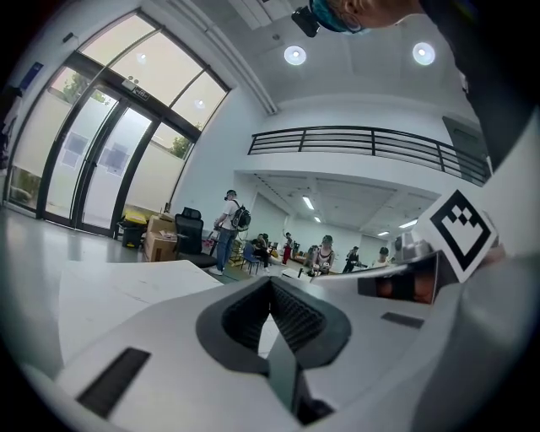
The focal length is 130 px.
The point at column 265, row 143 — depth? Approximately 3.23 m
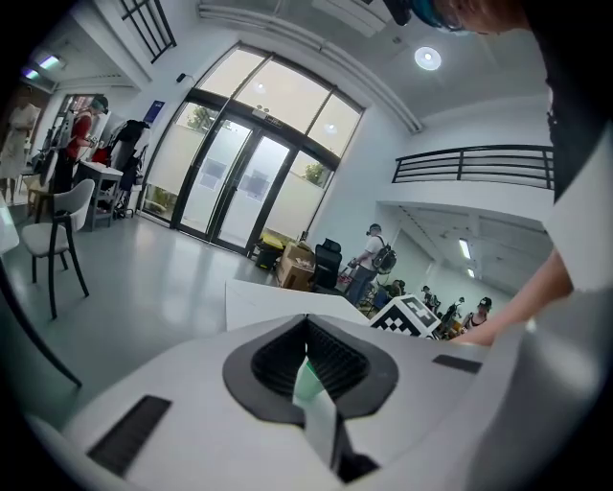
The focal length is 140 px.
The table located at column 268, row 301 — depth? Approximately 0.51 m
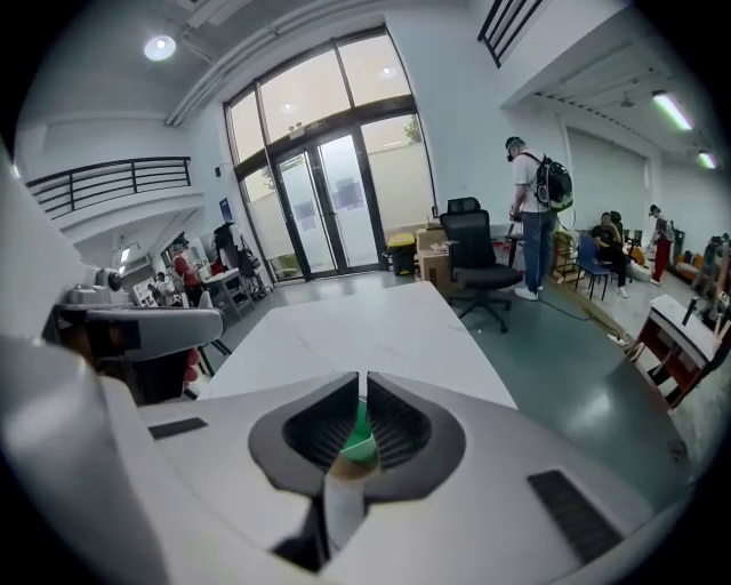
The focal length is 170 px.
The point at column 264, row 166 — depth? Approximately 2.56 m
